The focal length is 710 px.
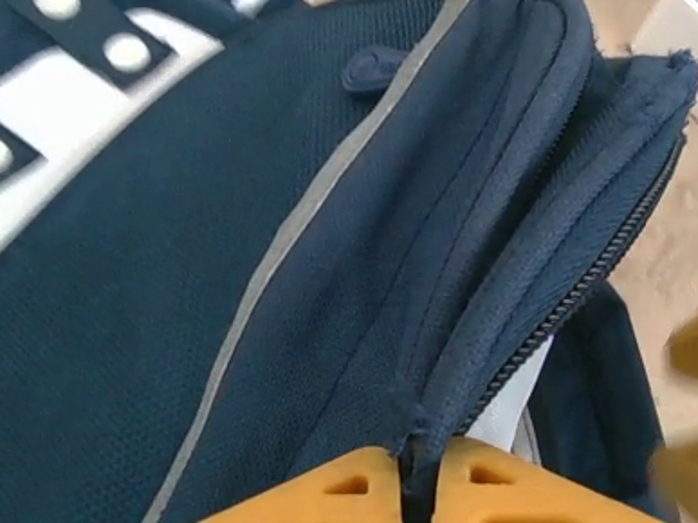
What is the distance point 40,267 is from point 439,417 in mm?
149

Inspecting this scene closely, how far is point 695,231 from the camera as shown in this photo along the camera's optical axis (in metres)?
0.41

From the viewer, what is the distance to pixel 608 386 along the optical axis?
262mm

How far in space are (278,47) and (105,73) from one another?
8.3 centimetres

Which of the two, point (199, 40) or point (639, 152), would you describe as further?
point (199, 40)

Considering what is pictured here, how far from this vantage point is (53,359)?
0.18m

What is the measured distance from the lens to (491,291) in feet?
0.29

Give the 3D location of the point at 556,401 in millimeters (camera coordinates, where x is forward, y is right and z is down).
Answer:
(268, 80, 54)

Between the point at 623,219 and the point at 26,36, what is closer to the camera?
the point at 623,219

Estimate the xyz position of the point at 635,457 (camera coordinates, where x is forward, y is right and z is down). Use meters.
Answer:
(0.245, 0.102, 0.069)

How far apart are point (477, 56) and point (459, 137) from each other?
0.063 ft

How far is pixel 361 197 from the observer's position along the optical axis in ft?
0.46

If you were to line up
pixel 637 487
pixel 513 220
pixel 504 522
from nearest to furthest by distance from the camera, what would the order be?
pixel 504 522, pixel 513 220, pixel 637 487

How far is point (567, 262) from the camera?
8.7cm

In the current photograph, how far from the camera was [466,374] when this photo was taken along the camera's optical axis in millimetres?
85

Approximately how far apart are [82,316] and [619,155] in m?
0.15

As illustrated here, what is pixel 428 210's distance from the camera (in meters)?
0.13

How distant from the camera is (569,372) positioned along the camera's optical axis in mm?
273

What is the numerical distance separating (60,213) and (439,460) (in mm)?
160

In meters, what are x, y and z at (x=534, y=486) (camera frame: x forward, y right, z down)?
(0.077, 0.020, 0.025)

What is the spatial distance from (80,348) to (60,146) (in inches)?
3.23

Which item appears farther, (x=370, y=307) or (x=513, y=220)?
(x=370, y=307)

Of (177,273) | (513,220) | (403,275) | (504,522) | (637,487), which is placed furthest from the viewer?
(637,487)
